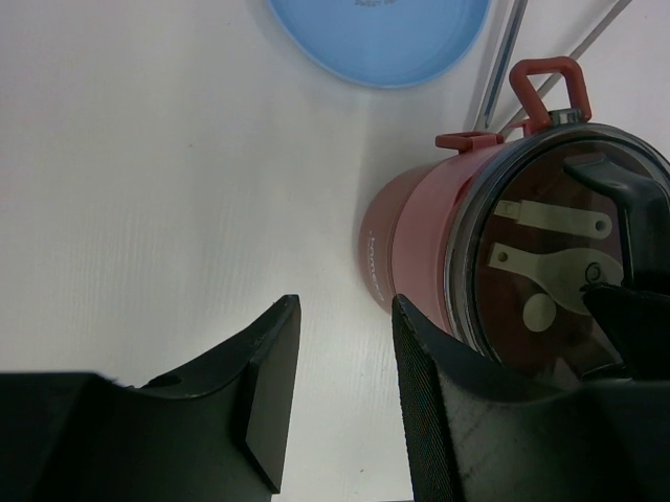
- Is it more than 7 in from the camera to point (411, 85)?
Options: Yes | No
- Yes
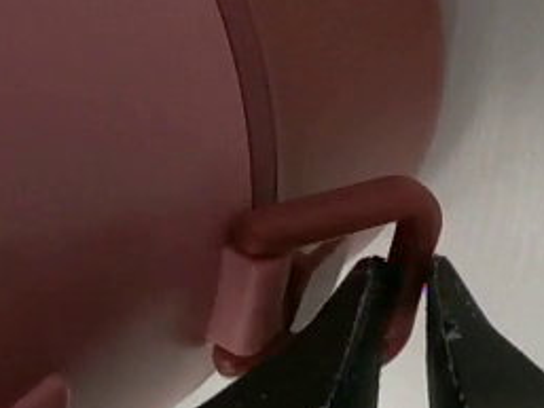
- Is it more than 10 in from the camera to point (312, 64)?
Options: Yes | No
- No
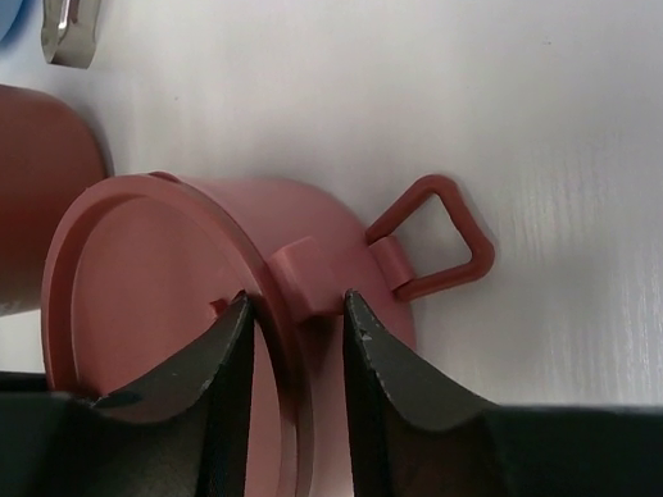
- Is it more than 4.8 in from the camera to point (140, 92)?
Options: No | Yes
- Yes
